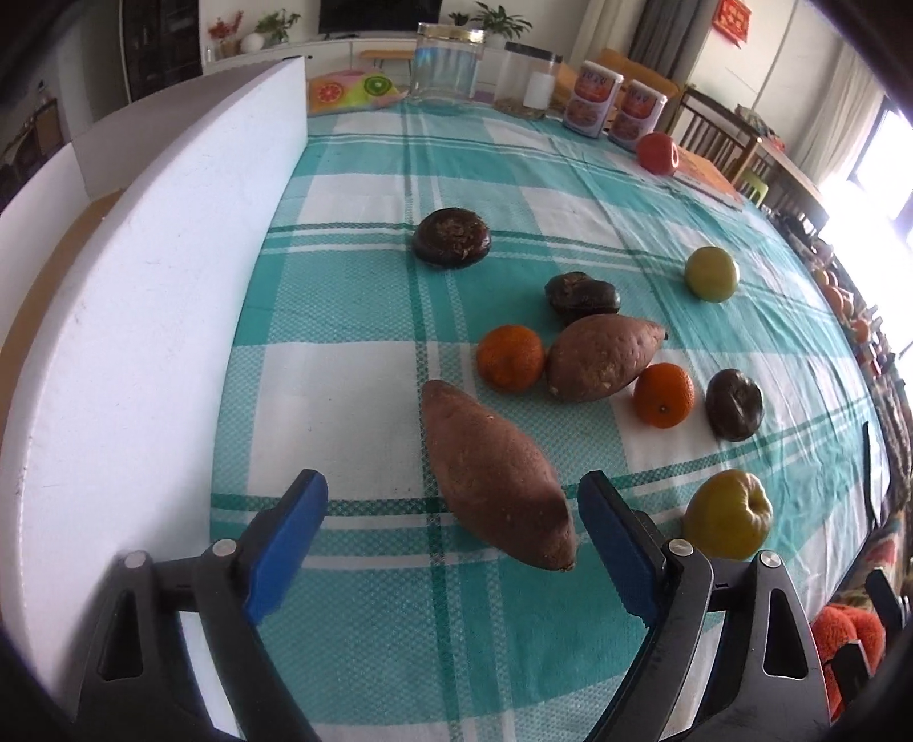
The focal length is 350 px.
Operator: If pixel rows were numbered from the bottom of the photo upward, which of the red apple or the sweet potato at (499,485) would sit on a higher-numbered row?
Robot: the red apple
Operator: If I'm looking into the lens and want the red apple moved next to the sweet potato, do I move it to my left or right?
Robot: right
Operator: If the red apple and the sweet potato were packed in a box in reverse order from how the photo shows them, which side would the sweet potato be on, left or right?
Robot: right
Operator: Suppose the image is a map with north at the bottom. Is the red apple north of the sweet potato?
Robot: no
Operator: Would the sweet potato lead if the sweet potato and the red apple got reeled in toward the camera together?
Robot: yes
